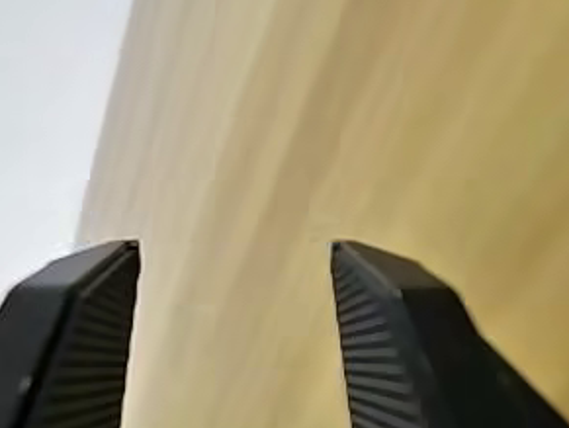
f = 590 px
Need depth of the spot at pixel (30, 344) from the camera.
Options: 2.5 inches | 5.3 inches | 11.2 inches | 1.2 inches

2.5 inches

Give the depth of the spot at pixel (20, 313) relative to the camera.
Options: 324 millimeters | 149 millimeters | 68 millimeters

68 millimeters

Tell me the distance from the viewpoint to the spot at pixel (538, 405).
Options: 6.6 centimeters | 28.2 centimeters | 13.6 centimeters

6.6 centimeters

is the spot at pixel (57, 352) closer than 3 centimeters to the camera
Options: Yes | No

No

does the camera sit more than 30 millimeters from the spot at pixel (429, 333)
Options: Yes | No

Yes

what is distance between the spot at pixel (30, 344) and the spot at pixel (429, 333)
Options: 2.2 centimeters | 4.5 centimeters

4.5 centimeters

